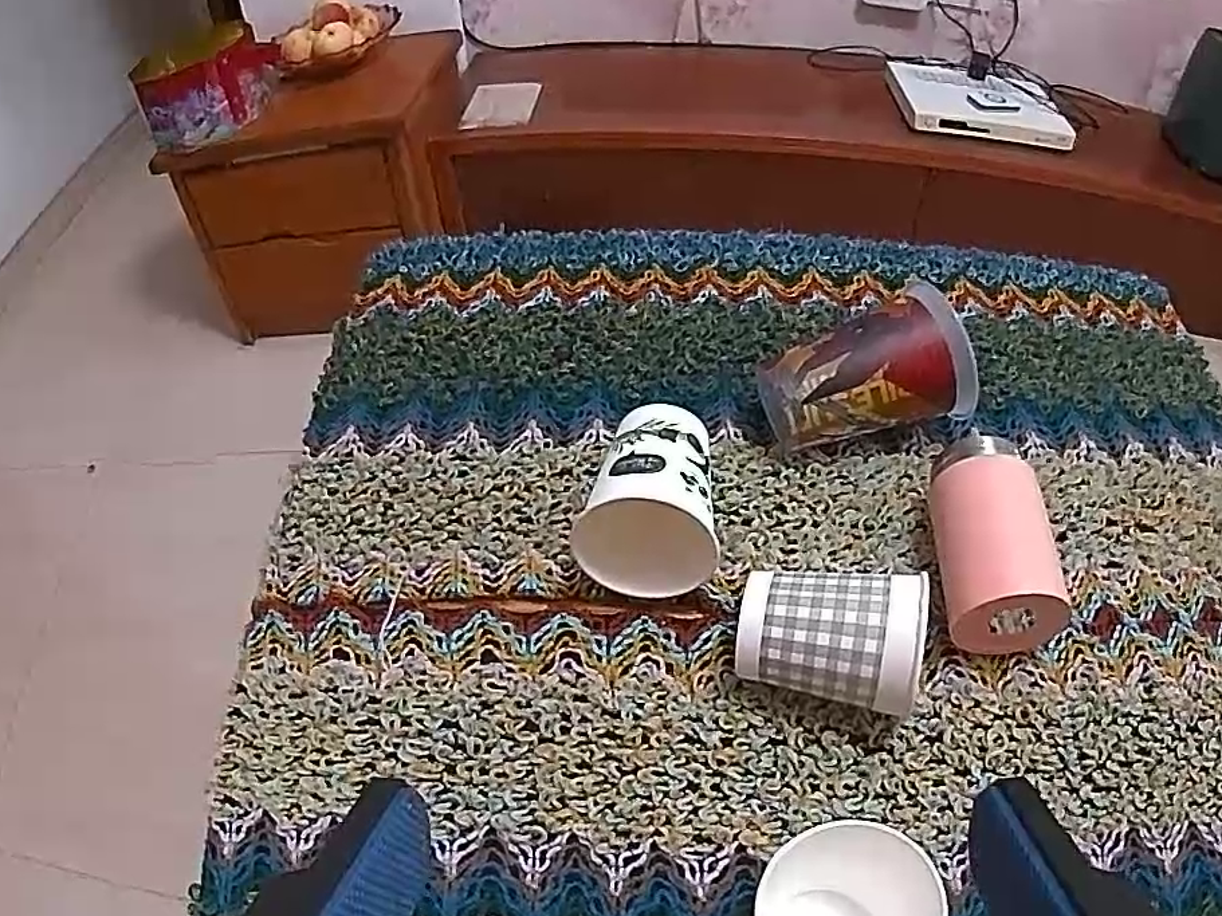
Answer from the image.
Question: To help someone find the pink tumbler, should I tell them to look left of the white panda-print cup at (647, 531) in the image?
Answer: no

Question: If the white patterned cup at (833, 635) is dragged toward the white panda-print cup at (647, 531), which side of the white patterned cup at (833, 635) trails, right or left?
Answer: right

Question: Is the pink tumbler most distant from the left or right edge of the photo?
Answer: left

